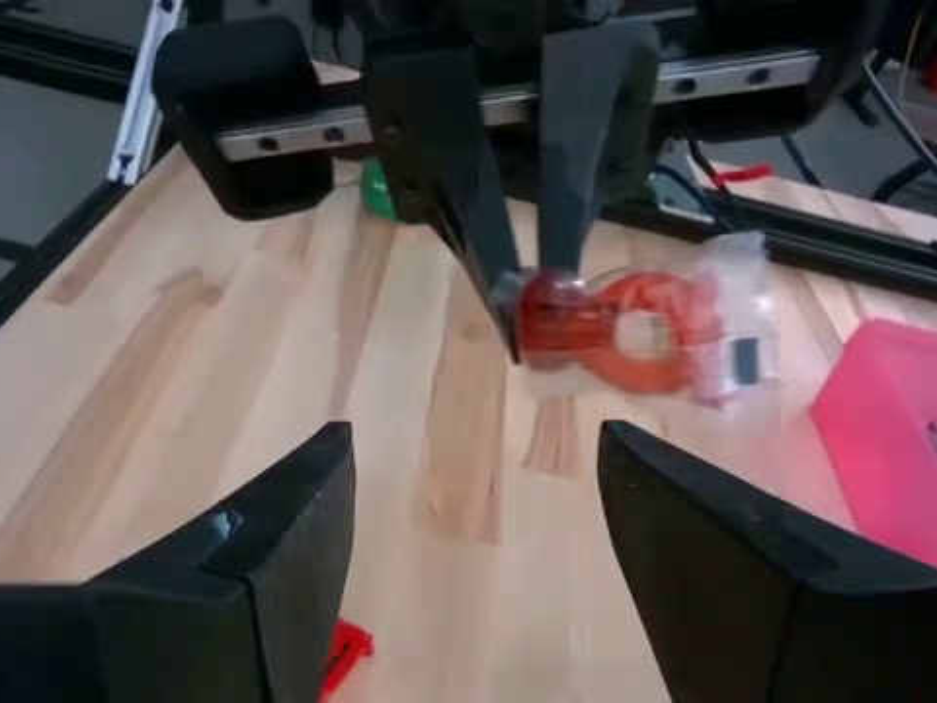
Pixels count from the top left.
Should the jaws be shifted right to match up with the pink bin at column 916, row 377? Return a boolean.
true
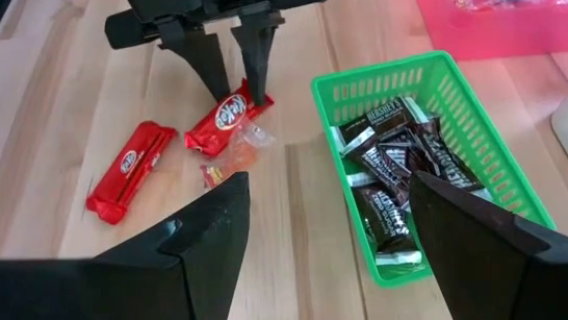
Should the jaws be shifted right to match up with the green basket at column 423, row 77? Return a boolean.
true
